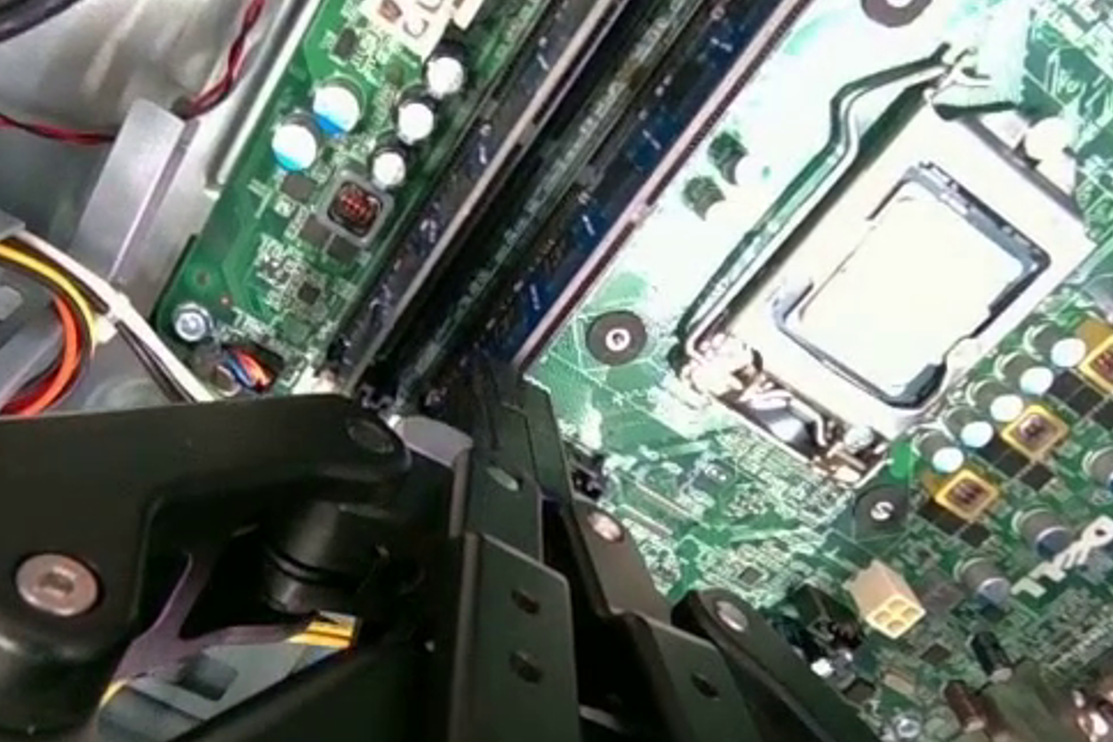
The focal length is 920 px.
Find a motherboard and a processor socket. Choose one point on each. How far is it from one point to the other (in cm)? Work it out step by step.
Motherboard: at (853, 365), depth ≈ 17.9 cm
Processor socket: at (934, 238), depth ≈ 16.6 cm
Difference across the image ≈ 2.4 cm
Depth difference = 17.9 - 16.6 = 1.3 cm
Total distance = sqrt(difference across the image^2 + depth difference^2) = sqrt(2.4^2 + 1.3^2) = 2.7 cm
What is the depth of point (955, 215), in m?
0.164
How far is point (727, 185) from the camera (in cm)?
16.7
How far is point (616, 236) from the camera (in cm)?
16.2
